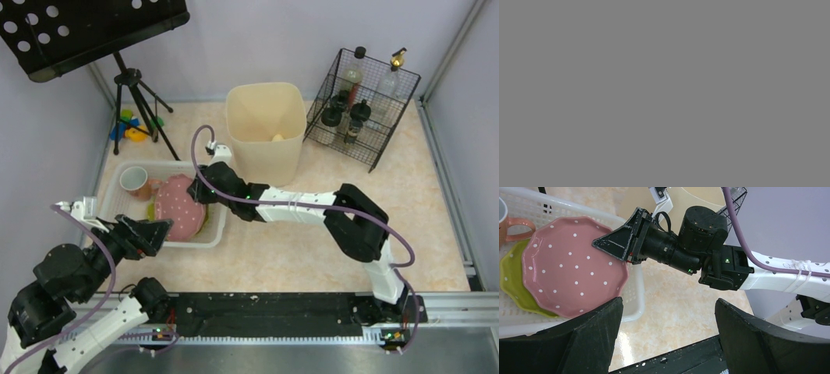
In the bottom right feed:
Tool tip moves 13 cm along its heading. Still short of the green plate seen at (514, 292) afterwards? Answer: No.
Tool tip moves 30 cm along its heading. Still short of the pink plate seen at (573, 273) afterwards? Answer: No.
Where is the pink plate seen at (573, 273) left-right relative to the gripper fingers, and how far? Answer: Left by 185 mm.
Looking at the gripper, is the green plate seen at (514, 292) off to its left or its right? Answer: Left.
